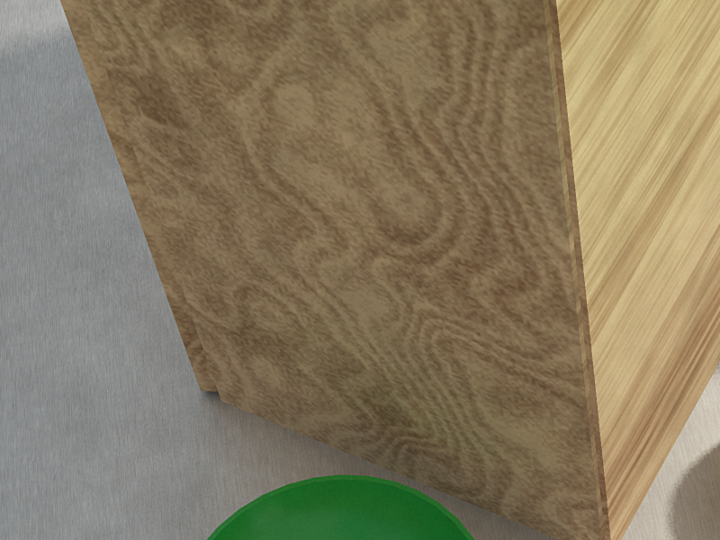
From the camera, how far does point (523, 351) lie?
1.005m

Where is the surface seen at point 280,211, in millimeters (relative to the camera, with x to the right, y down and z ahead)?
(-39, -28, 1025)

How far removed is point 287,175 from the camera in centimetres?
99.5

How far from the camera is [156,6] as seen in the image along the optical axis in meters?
0.943

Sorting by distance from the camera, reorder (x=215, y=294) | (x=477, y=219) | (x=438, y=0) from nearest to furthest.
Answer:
1. (x=438, y=0)
2. (x=477, y=219)
3. (x=215, y=294)

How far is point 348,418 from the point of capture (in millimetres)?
1157

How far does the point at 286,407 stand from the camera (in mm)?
1188

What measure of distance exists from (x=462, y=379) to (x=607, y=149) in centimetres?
19.2

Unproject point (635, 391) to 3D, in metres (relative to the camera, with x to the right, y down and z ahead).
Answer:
(0.140, 0.062, 1.065)

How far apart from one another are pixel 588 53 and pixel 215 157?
23.6cm

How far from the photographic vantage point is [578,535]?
1.122 m

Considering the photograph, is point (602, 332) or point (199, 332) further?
point (199, 332)

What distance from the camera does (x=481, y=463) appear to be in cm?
111.6

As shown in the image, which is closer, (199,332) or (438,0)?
(438,0)

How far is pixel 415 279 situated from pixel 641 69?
0.163 meters

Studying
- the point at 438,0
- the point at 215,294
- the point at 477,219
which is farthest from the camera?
the point at 215,294

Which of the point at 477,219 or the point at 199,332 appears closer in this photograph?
the point at 477,219

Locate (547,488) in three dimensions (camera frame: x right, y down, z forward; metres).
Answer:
(0.099, 0.115, 1.099)

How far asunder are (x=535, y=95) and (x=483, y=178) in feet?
0.240

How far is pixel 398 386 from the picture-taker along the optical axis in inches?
43.27

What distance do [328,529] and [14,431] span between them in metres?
0.213

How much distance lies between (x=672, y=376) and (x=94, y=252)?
393mm

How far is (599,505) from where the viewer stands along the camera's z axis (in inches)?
42.81
